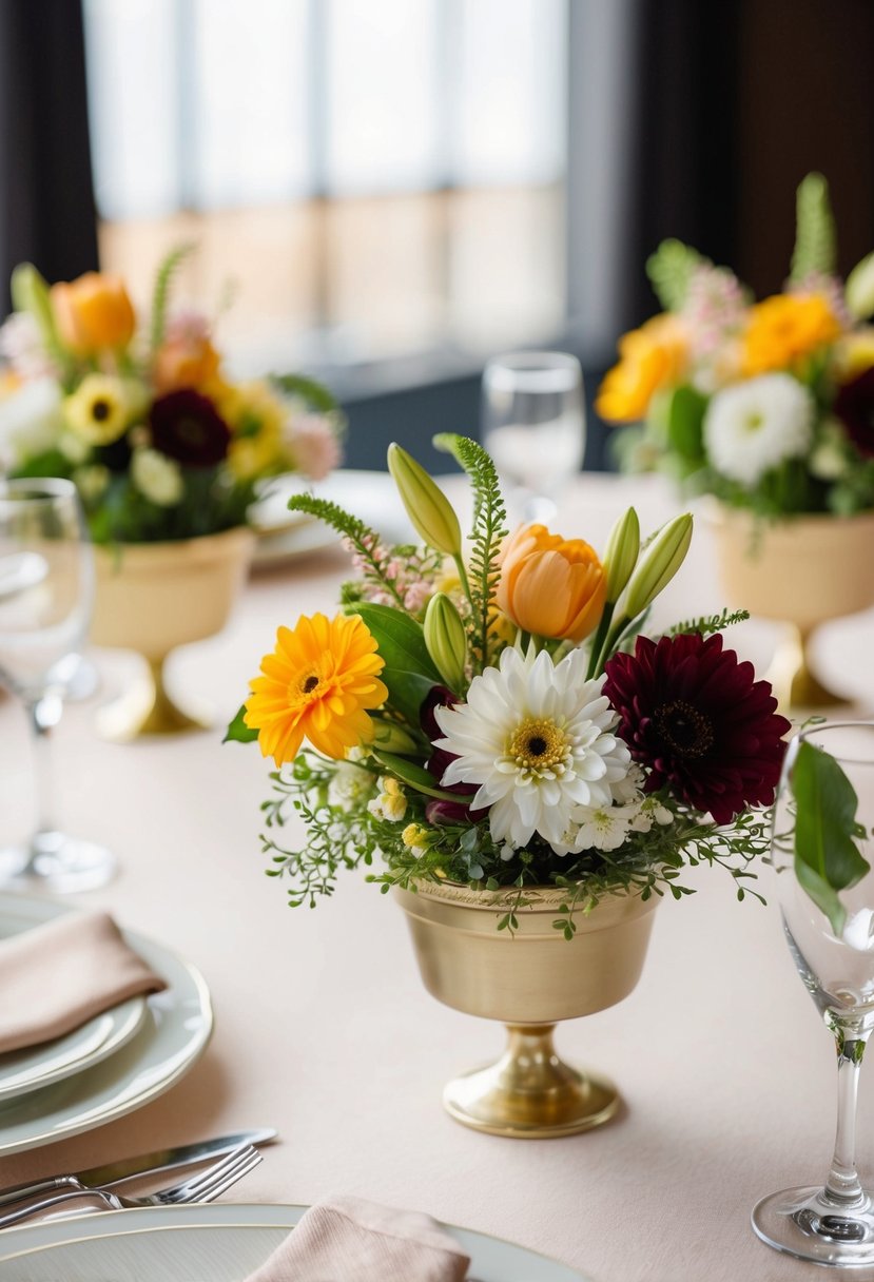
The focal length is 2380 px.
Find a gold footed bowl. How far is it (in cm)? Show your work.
Location: (525, 996)
Edge pixels: (505, 891), (554, 1134)
Size in the image = sqrt((554 - 505)^2 + (1134 - 891)^2) = 248 px
Physical size ≈ 11.8 cm
Distance = focal length * physical size / size in the image = 2380 * 11.8 / 248 = 113.2 cm
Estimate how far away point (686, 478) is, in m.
1.830
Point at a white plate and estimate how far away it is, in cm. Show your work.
Location: (314, 532)
Edge pixels: (255, 528), (399, 499)
Size in the image = sqrt((399 - 255)^2 + (528 - 499)^2) = 147 px
Physical size ≈ 13.8 cm
Distance = focal length * physical size / size in the image = 2380 * 13.8 / 147 = 223.4 cm
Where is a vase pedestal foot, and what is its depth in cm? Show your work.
Location: (530, 1091)
Edge pixels: (445, 1088), (618, 1093)
Size in the image = sqrt((618 - 445)^2 + (1093 - 1088)^2) = 173 px
Physical size ≈ 8.5 cm
Distance = focal length * physical size / size in the image = 2380 * 8.5 / 173 = 116.9 cm
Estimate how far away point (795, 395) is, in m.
1.722
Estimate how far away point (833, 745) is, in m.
1.004
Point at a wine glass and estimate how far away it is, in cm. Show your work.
Location: (535, 425)
Edge pixels: (529, 351), (541, 521)
Size in the image = sqrt((541 - 529)^2 + (521 - 351)^2) = 170 px
Physical size ≈ 14.5 cm
Distance = focal length * physical size / size in the image = 2380 * 14.5 / 170 = 203.0 cm
